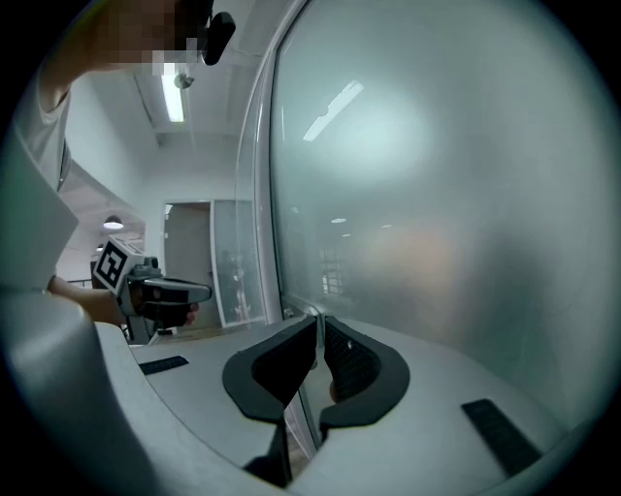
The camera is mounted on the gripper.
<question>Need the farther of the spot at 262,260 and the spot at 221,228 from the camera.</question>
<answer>The spot at 221,228.</answer>
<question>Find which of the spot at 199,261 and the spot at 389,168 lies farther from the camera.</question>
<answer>The spot at 199,261 is further away.</answer>
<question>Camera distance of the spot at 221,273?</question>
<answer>I'd say 7.5 feet.</answer>
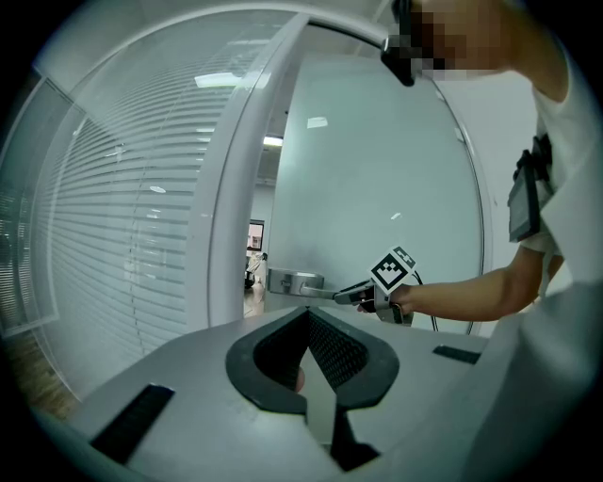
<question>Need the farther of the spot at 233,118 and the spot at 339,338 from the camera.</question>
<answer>The spot at 233,118.</answer>
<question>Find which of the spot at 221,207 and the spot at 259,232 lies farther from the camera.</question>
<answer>The spot at 259,232 is further away.</answer>
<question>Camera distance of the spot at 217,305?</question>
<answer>I'd say 0.6 feet.</answer>
